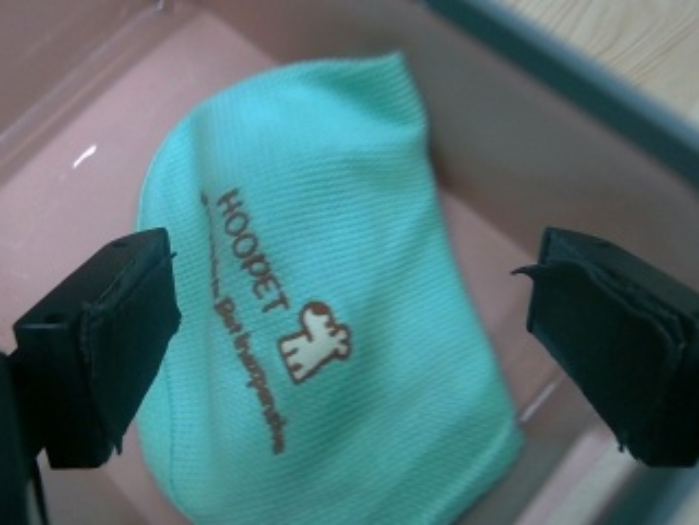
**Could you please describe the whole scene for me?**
A turquoise fabric item printed with the word "HOOPET" and a cartoon animal lies in a pinkish container with a dark teal rim. Two dark gripper jaws with worn edges reach in from the left and right. A light wood-grain surface is visible at the top right corner.

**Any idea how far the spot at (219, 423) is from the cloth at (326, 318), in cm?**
5.1

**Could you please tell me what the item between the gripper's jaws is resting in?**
It is resting inside a pinkish container with a dark teal rim.

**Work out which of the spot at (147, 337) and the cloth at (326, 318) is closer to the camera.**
spot at (147, 337)

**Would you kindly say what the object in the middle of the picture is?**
It is a turquoise textured piece of fabric, possibly a small pet garment, with brown lettering and a little cartoon animal on it.

